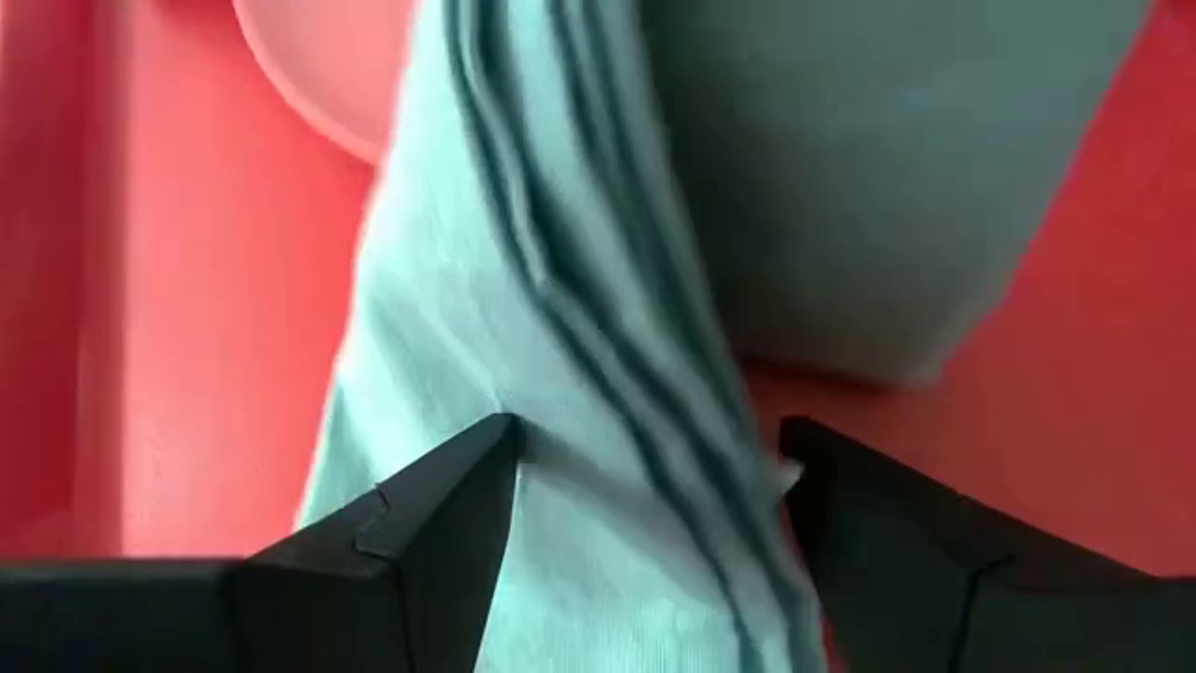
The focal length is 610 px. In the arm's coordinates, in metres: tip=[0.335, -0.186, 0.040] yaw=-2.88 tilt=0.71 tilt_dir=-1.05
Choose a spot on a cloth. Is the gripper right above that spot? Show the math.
Cloth: pixel (533, 309)
Going straight down, the gripper lands at: (657, 446)
Error right in the picture ≈ -0.017 m
Error up in the picture ≈ 0.019 m
Picture right, in the arm's axes = (cos(yaw), sin(yaw)) = (cos(-2.88), sin(-2.88)) = (-0.966, -0.259)
Picture up, in the arm's axes = (-sin(yaw), cos(yaw)) = (0.259, -0.966)
Move = error right * picture right + error up * picture up = -0.017 * (-0.966, -0.259) + 0.019 * (0.259, -0.966) = (0.021, -0.014) m
Goal = tip + move = (0.335, -0.186) + (0.021, -0.014) = (0.356, -0.200) m
Length of the move = sqrt(0.021^2 + (-0.014)^2) = 0.025 m
Lined up (within 0.02 m)? 0.025 >= 0.02, so no
